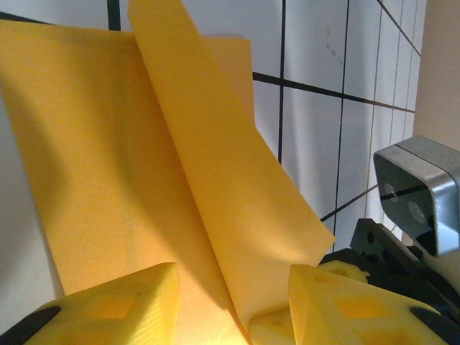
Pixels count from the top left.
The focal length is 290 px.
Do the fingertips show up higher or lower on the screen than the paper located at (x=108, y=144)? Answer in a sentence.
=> The fingertips are lower in the picture.
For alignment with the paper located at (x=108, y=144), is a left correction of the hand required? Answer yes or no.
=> yes
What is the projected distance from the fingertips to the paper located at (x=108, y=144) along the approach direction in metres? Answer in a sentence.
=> Looking down the gripper's axis, the fingertips are behind the paper located at (x=108, y=144) by 0.014 meters.
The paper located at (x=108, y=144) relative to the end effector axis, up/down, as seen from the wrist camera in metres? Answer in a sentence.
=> The vertical component of the paper located at (x=108, y=144)'s offset from the gripper axis, in the wrist image, is 0.041 meters up.
